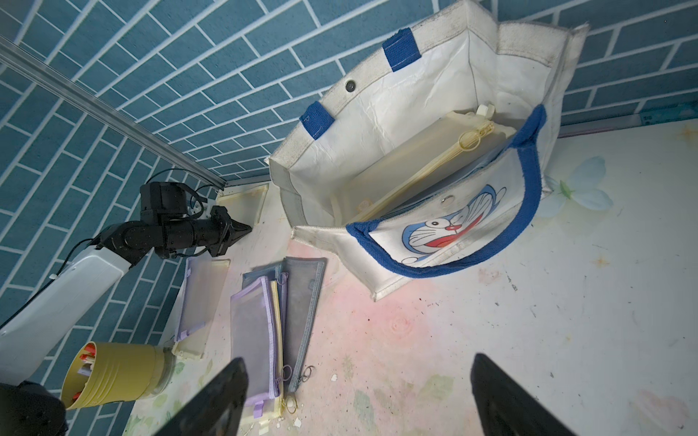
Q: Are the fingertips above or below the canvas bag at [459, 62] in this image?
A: below
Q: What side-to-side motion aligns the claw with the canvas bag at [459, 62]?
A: right by 13.5 cm
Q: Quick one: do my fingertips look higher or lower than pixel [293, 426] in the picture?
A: higher
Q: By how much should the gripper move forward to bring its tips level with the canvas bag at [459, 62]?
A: 30.6 cm
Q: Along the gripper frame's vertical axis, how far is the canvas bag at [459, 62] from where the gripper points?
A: up by 12.2 cm
